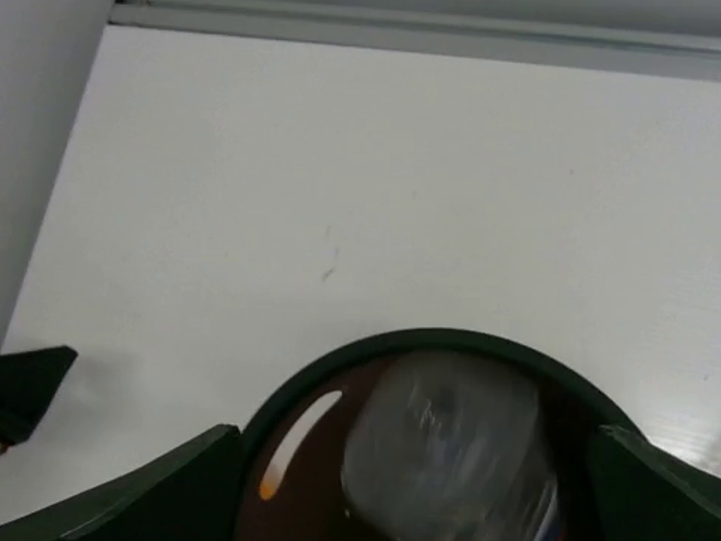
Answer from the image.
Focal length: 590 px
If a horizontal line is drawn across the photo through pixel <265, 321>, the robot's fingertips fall below it.
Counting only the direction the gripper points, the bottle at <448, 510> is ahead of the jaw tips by 4.4 cm.
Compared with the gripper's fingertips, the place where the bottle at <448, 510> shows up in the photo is lower.
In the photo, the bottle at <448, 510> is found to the right of the gripper.
